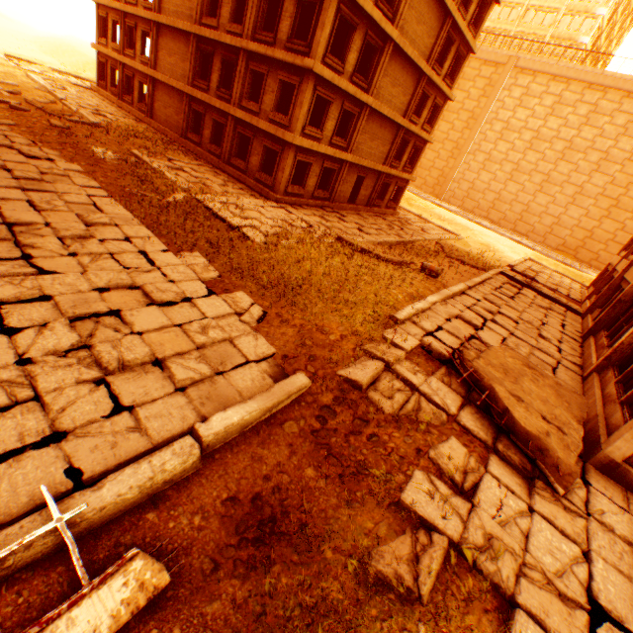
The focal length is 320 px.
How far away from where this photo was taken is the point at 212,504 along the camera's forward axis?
446cm

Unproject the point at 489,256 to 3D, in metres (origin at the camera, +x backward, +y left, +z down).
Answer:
(-27.78, -15.15, -5.25)

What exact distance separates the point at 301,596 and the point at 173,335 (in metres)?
4.97

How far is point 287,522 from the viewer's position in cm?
457

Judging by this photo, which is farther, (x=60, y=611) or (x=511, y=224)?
(x=511, y=224)

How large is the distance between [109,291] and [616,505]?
10984 mm

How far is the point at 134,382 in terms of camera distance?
539 cm

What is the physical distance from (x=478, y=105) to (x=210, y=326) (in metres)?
53.4

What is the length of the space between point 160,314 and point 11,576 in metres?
4.66

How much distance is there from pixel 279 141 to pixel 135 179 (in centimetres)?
761

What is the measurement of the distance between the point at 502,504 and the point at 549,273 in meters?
30.7

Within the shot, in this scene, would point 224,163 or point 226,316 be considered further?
point 224,163

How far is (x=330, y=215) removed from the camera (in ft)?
63.4

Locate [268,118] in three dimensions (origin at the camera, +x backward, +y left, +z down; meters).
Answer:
(-16.95, 2.57, -10.62)

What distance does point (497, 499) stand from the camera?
494cm

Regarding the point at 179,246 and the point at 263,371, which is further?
the point at 179,246

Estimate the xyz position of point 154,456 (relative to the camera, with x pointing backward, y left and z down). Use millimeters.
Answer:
(-4348, 2221, 1922)

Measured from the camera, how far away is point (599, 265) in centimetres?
3938

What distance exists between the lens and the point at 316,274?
1033 cm

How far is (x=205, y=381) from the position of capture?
591cm

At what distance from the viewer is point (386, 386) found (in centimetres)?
683

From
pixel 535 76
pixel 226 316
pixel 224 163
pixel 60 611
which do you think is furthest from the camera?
pixel 535 76

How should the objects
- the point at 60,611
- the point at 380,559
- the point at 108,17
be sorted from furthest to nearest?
the point at 108,17, the point at 380,559, the point at 60,611
